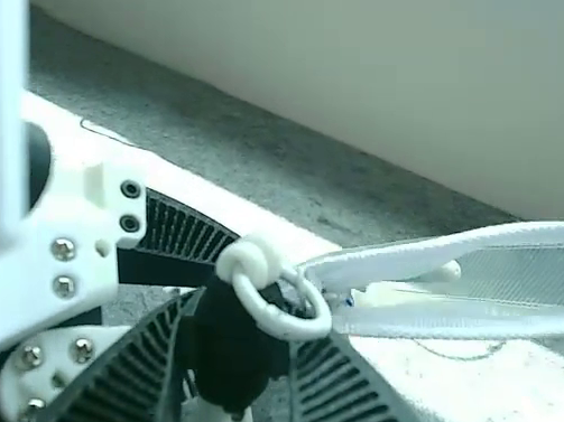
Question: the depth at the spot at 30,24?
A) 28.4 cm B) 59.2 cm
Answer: B

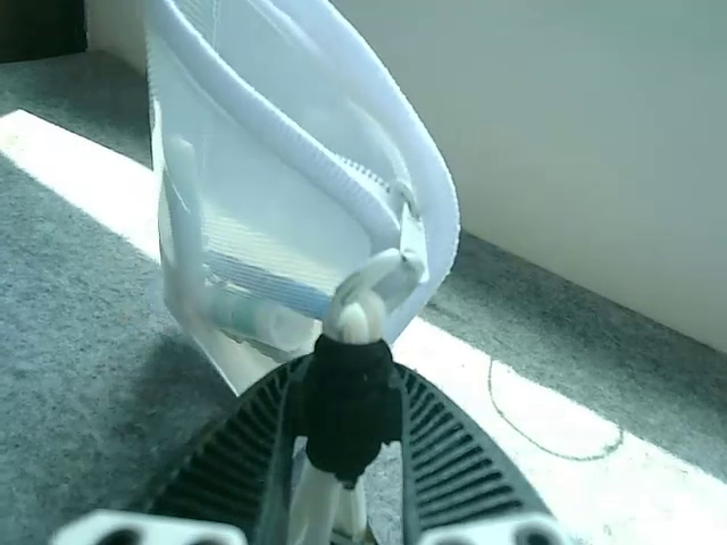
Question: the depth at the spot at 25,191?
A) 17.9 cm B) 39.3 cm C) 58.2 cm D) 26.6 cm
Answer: B

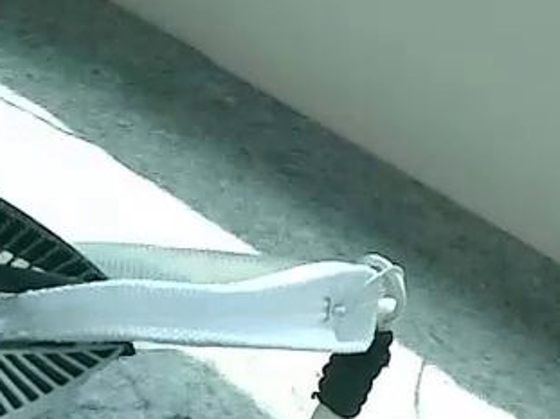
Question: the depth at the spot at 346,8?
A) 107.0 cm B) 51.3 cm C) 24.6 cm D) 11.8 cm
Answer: B

